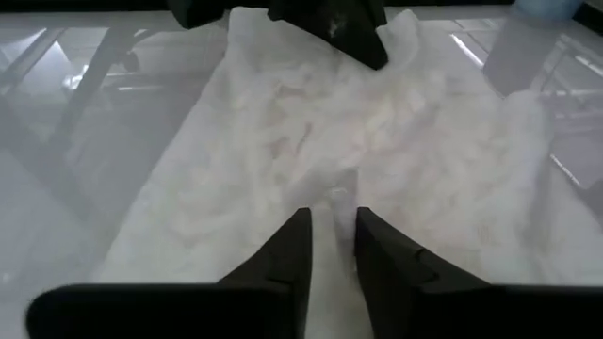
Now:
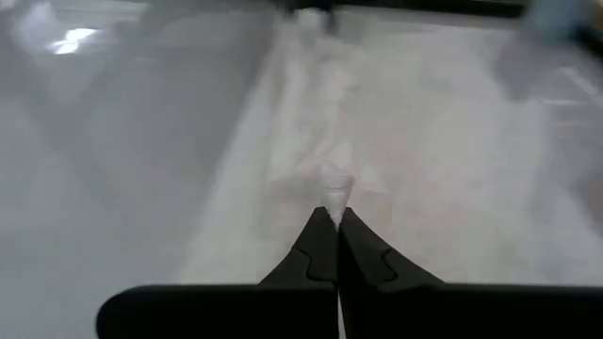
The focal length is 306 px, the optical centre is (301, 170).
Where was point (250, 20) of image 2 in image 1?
[211, 32]
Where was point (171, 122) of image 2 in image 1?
[102, 150]
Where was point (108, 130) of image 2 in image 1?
[27, 164]
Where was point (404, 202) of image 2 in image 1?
hidden
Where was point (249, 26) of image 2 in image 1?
[209, 38]
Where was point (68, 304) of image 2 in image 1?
out of view
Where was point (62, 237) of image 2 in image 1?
out of view
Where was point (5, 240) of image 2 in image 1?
out of view
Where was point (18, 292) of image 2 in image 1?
out of view
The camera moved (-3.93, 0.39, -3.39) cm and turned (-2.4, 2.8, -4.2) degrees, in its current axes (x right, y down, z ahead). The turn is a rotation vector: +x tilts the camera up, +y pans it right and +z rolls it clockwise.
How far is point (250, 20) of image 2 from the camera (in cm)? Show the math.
In image 1: (211, 32)
Lens distortion: small
With the camera's turn undone = (211, 32) rotated by (2.4, -2.8, 4.2) degrees = (204, 7)
Disparity in x = 204 - 250 = -46 px
Pixels from centre = 204 - 301 = -97 px
Depth = (focal length * move right - pixels from centre * move ahead) / disparity = (306 * (-3.93) - (-97) * (-3.39)) / (-46) = (-1202.58 - 328.83) / (-46) = -1531.41 / (-46) = 33.3 cm
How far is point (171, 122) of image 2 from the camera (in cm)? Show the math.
In image 1: (102, 150)
Lens distortion: small
With the camera's turn undone = (102, 150) rotated by (2.4, -2.8, 4.2) degrees = (82, 121)
Disparity in x = 82 - 171 = -89 px
Pixels from centre = 82 - 301 = -219 px
Depth = (focal length * move right - pixels from centre * move ahead) / disparity = (306 * (-3.93) - (-219) * (-3.39)) / (-89) = (-1202.58 - 742.41) / (-89) = -1944.99 / (-89) = 21.9 cm
